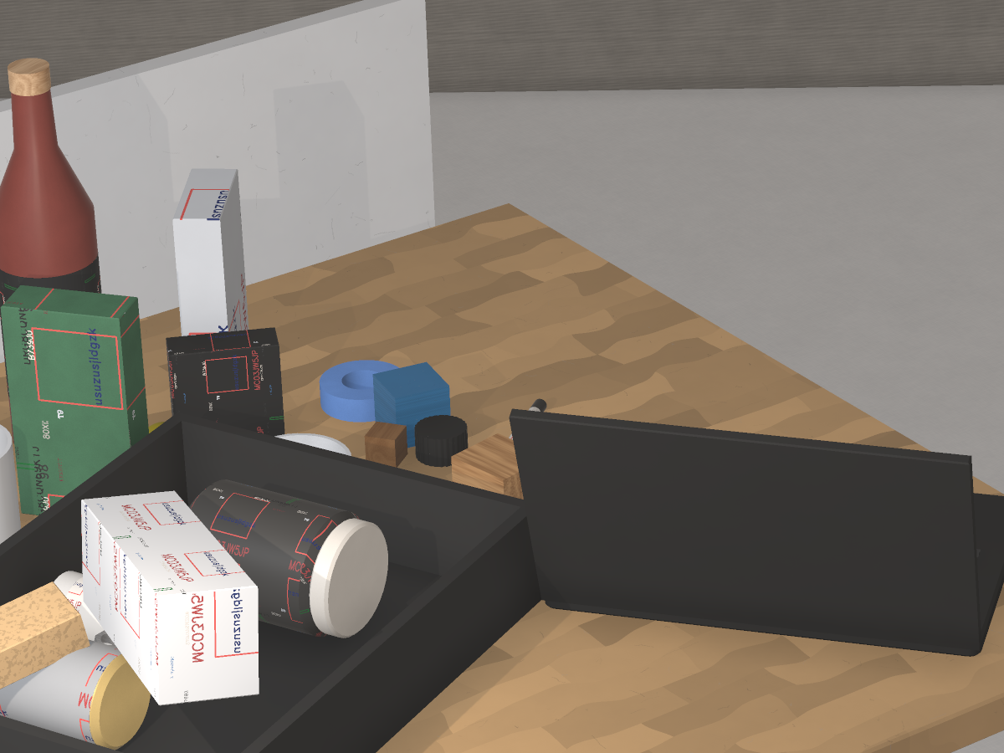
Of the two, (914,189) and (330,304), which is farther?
(914,189)

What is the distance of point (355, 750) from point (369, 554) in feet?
0.596

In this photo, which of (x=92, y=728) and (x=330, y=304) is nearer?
(x=92, y=728)

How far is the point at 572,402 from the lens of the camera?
9.768ft

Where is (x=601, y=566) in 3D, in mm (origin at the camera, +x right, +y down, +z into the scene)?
(68, 128, 2659)

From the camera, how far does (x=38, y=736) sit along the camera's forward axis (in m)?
2.442

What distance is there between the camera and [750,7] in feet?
18.934

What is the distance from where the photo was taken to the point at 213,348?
2.903m

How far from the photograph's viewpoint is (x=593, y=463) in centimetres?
258.2

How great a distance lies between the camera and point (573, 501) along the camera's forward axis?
2.616 metres

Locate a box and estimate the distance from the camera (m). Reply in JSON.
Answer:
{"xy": [228, 378], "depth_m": 2.911}

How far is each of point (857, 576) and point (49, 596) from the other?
532mm

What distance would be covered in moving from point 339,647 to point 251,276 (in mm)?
744

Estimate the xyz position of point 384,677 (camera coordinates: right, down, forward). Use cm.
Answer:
(-7.6, 19.5, 254.0)

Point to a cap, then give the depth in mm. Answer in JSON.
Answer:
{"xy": [439, 439], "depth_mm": 2883}

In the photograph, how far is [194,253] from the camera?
9.517ft

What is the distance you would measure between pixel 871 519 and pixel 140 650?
1.580 ft

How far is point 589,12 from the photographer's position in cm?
578.6

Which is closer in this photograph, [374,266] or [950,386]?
[374,266]
